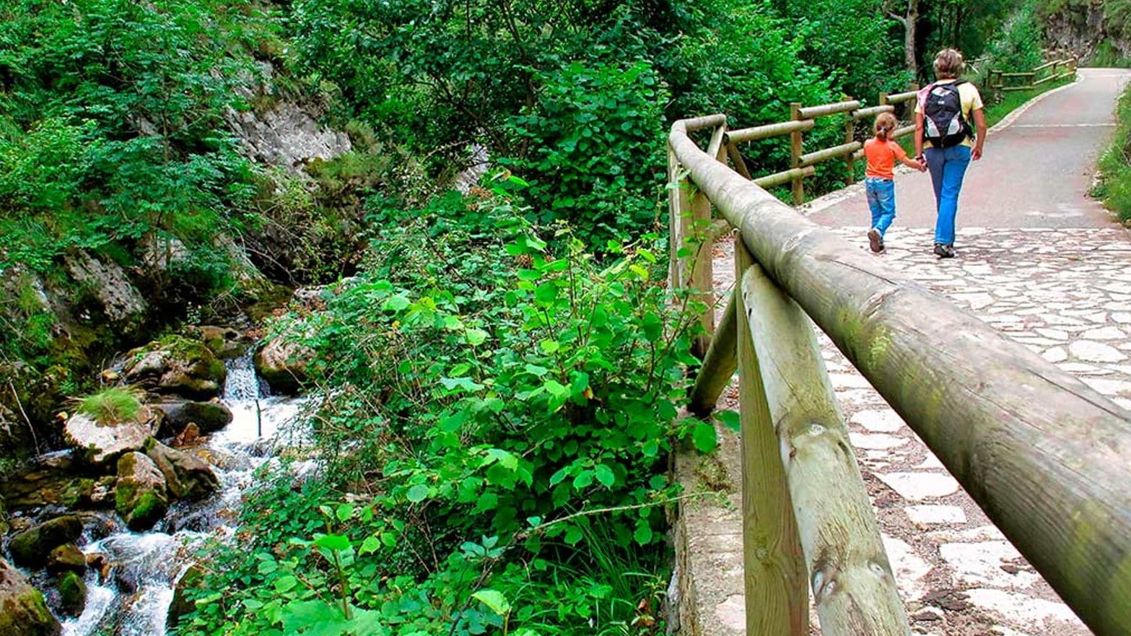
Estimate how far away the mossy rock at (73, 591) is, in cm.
550.0
